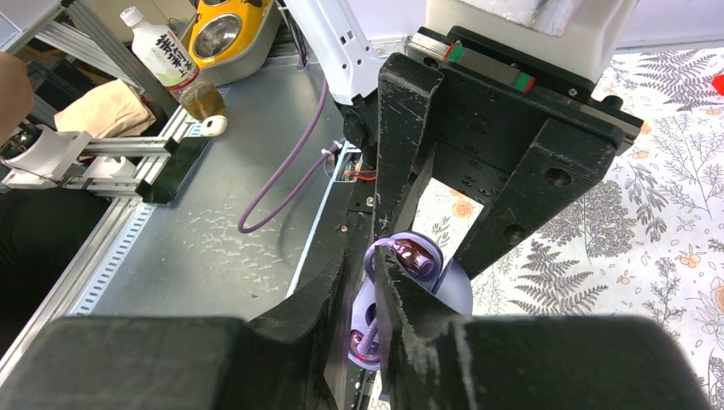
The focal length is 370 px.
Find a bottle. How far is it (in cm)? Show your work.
Position in the image: (161, 53)
Endpoints: (157, 77), (186, 50)
Size in the image = sqrt((186 - 157)^2 + (77 - 50)^2) = 40 px
Actual size: about 7.1 cm
Depth = focal length * actual size / size in the image = 370 * 7.1 / 40 = 65.7 cm
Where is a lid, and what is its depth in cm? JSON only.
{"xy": [129, 19], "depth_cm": 59.9}
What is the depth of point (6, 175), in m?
0.769
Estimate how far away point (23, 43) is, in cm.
148.3
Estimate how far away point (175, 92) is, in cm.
70.0
